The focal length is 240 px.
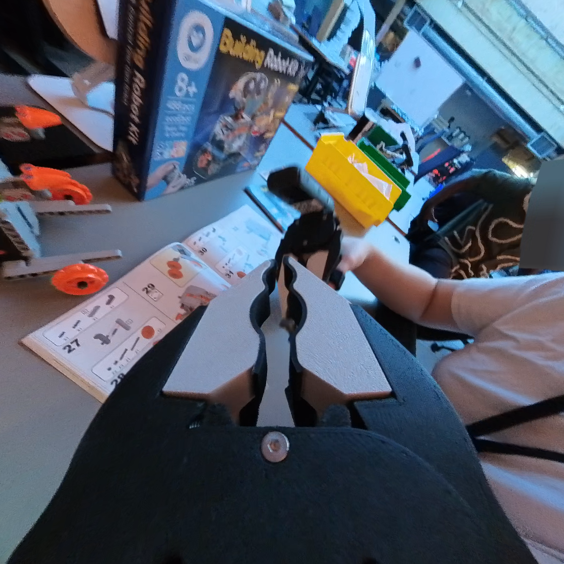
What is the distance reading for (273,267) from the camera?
124mm

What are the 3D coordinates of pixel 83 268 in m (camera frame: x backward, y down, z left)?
(-0.213, -0.012, 0.178)

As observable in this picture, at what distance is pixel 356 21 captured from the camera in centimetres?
424.9

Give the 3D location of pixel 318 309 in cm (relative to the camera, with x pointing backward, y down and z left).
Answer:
(-9.3, 1.1, -1.4)

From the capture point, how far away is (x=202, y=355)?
7.5 centimetres

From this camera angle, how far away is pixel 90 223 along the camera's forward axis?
0.278 m

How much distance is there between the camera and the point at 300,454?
49 millimetres

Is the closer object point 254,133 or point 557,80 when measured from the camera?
point 254,133

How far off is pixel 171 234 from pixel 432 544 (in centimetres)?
35.9

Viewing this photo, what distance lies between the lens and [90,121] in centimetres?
36.1

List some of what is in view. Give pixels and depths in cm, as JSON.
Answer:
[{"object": "booklet", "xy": [137, 311], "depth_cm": 25.0}, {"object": "blue printed kit box", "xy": [195, 100], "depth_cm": 27.8}, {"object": "yellow bin", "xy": [351, 180], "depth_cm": 66.6}]

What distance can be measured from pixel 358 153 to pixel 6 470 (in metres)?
0.944

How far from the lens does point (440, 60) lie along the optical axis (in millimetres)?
2889

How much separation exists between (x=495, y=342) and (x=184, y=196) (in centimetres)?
53.6

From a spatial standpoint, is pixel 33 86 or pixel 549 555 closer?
pixel 549 555

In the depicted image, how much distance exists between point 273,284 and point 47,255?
256mm

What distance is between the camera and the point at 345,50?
459.3 centimetres

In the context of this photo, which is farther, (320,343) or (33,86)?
(33,86)
